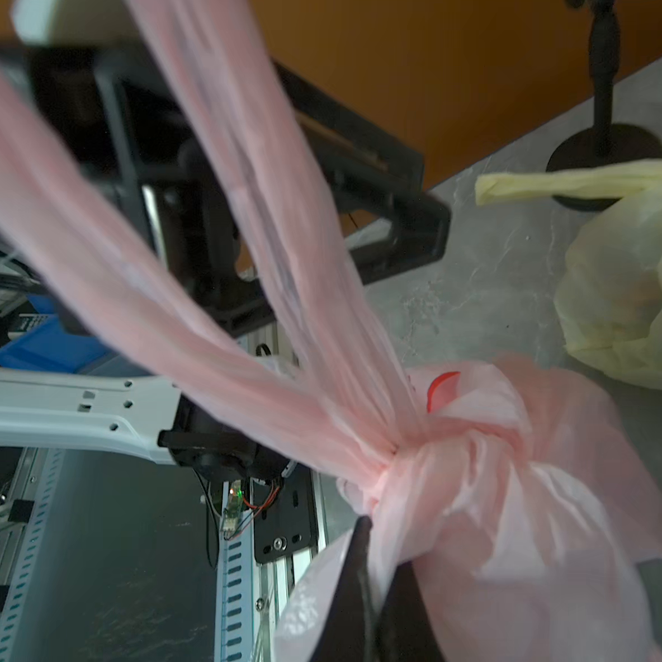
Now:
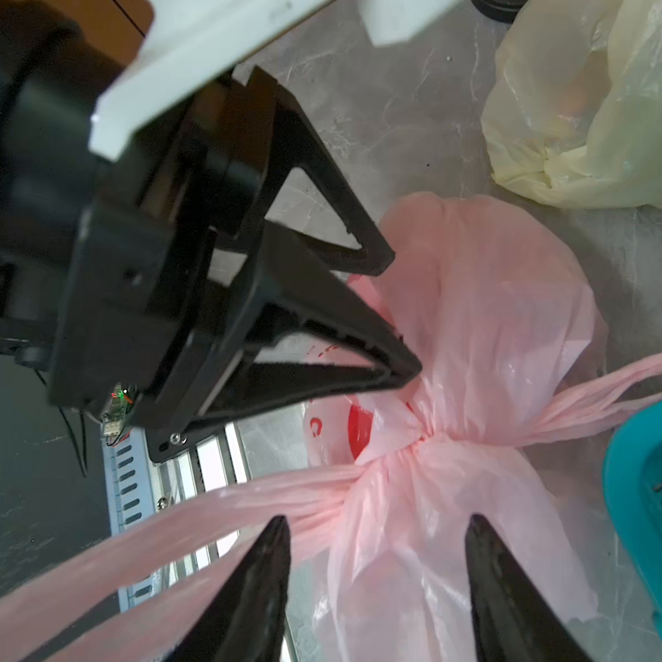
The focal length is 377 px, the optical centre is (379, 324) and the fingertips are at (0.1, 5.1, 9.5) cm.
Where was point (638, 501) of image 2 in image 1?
out of view
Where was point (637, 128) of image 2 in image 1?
out of view
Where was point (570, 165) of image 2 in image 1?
[634, 352]
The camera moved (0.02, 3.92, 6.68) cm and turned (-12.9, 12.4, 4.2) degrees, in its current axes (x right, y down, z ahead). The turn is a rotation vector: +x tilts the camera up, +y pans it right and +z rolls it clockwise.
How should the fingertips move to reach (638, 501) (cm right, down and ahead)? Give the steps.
Match in image 1: out of view, so can't triangulate
Estimated depth ≈ 16.0 cm
Right of the camera ≈ 11.0 cm
Down from the camera ≈ 7.0 cm
From the fingertips = (right, down, depth) − fingertips = (11.0, 7.0, 16.0) − (0.1, 5.1, 9.5) = (10.9, 1.9, 6.5) cm
Between the fingers? no
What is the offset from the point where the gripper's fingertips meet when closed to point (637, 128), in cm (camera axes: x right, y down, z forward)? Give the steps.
Match in image 1: out of view, so can't triangulate
Estimated depth ≈ 21.2 cm
Right of the camera ≈ 14.6 cm
Down from the camera ≈ -10.3 cm
From the fingertips = (right, down, depth) − fingertips = (14.6, -10.3, 21.2) − (0.1, 5.1, 9.5) = (14.5, -15.4, 11.7) cm
Between the fingers? no
